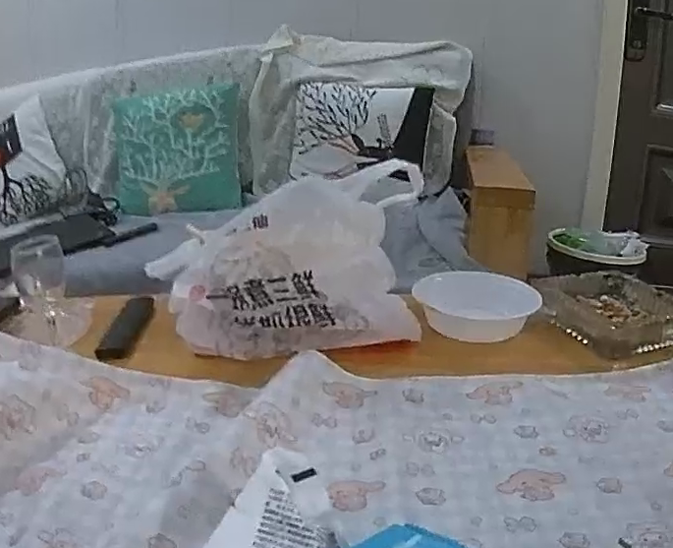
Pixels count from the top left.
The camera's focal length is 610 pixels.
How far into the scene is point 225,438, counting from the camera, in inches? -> 16.5 in
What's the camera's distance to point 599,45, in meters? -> 1.644 m
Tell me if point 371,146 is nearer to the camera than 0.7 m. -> No
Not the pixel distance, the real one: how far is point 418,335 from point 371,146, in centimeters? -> 108.7 cm
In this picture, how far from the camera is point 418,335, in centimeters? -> 59.9 cm
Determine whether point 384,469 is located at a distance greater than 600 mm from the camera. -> No
